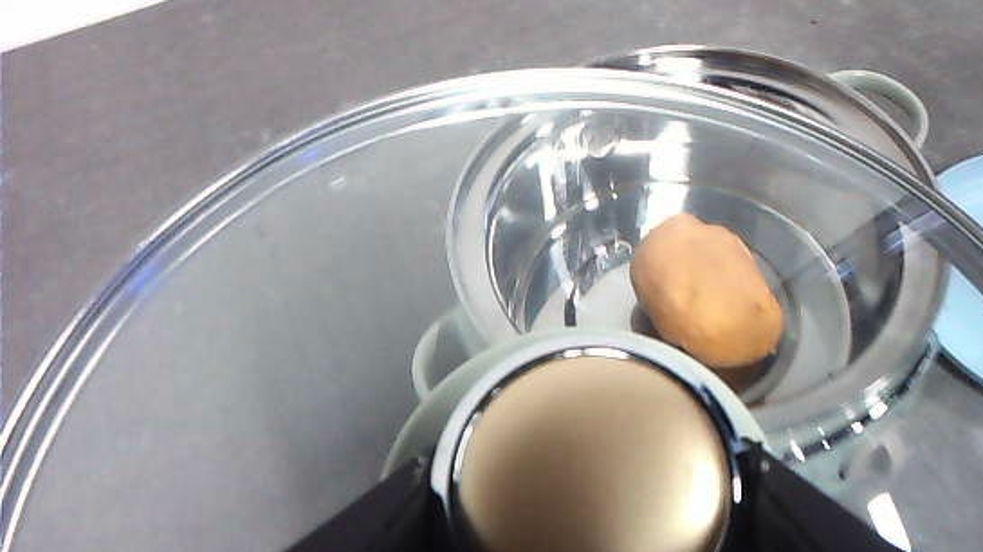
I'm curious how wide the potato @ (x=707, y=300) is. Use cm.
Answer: 6.2cm
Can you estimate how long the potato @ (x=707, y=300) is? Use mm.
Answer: 87mm
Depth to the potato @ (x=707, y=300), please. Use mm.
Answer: 422mm
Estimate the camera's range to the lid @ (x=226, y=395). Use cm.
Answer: 49.8cm
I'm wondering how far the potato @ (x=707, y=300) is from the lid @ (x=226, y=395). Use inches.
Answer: 11.7in
